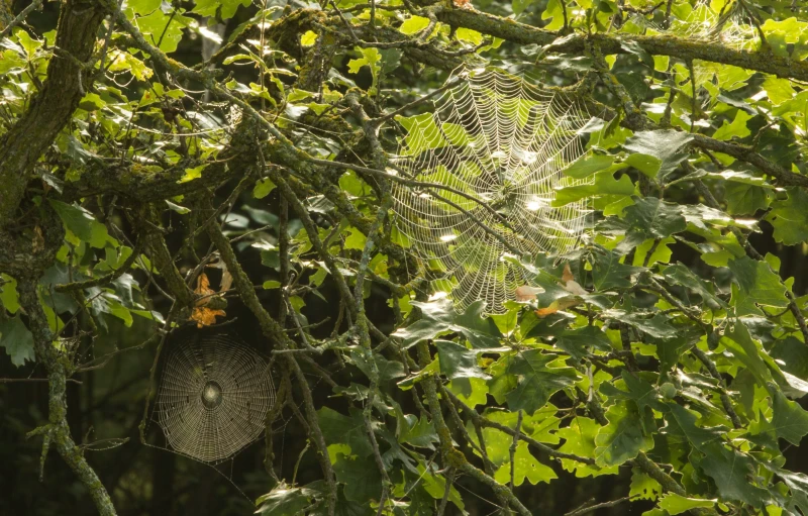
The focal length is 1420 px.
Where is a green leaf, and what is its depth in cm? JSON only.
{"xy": [450, 324], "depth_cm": 124.0}
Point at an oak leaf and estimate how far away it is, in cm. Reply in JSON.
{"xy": [202, 301], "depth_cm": 184.5}
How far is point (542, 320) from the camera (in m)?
1.273
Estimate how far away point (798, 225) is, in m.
1.504
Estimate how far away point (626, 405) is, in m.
1.283
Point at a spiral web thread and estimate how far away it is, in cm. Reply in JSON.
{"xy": [494, 173], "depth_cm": 179.9}
